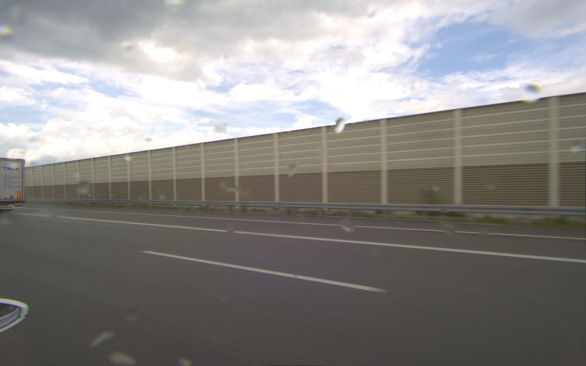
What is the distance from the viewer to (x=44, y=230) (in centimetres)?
1174

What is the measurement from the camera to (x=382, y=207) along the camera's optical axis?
1581 cm

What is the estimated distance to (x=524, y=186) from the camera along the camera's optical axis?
580 inches

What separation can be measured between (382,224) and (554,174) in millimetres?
8684

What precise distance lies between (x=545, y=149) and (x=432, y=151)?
499 centimetres

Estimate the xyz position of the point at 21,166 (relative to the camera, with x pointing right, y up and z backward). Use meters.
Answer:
(-19.81, 1.56, -21.86)

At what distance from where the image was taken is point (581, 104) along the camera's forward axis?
45.0 feet

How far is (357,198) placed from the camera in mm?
19272

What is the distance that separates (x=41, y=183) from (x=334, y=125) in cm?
5042

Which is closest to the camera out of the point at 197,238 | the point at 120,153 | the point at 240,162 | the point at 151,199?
the point at 197,238

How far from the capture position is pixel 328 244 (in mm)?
8423

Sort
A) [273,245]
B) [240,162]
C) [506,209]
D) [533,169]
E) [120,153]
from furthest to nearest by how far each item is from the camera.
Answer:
[120,153], [240,162], [533,169], [506,209], [273,245]

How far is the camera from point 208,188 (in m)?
26.5

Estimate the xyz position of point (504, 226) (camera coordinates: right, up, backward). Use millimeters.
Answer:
(8596, -1492, -12195)

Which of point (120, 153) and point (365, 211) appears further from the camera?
point (120, 153)

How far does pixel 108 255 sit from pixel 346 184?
14867mm

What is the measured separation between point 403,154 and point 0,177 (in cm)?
2720

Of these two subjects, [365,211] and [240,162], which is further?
[240,162]

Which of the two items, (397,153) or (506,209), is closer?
(506,209)

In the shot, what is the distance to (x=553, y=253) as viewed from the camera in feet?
22.8

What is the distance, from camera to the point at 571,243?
8284 millimetres

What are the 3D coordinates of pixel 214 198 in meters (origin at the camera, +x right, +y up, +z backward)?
(-6.88, -0.84, -26.12)

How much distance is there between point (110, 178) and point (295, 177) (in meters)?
26.1
